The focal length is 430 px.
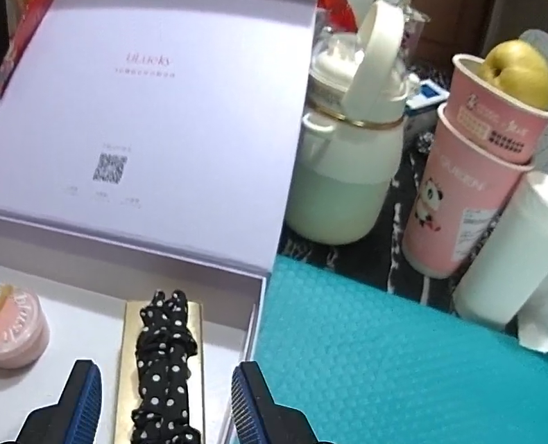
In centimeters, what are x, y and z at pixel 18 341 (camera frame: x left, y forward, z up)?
(14.2, 20.3, -6.7)

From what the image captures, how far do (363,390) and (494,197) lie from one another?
0.168m

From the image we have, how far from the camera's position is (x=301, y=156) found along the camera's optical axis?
0.999ft

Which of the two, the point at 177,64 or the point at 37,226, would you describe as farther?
the point at 177,64

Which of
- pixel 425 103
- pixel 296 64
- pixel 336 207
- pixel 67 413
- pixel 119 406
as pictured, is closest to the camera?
pixel 67 413

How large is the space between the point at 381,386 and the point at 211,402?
112mm

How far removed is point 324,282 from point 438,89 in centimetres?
36.5

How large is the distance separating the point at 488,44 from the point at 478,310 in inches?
138.75

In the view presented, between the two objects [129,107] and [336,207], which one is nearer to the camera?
[129,107]

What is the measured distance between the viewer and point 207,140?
0.262m

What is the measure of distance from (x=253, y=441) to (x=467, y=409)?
0.768 feet

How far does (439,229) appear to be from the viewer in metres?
0.329

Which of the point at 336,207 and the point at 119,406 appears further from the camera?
the point at 336,207

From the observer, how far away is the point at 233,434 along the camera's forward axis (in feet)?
0.563

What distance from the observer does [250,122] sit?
26.8 centimetres

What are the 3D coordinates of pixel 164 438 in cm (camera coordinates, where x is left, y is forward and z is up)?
(4.2, 15.7, -9.0)

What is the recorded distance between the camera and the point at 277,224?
0.250 m

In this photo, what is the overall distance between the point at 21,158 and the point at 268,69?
0.181 m

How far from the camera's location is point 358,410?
0.247m

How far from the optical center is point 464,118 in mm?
277

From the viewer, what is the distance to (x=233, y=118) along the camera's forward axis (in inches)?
10.58

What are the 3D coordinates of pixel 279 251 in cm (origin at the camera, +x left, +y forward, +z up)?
(-0.5, 34.9, -2.4)

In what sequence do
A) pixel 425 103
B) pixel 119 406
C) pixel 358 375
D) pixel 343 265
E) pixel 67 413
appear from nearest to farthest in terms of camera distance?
pixel 67 413 → pixel 119 406 → pixel 358 375 → pixel 343 265 → pixel 425 103
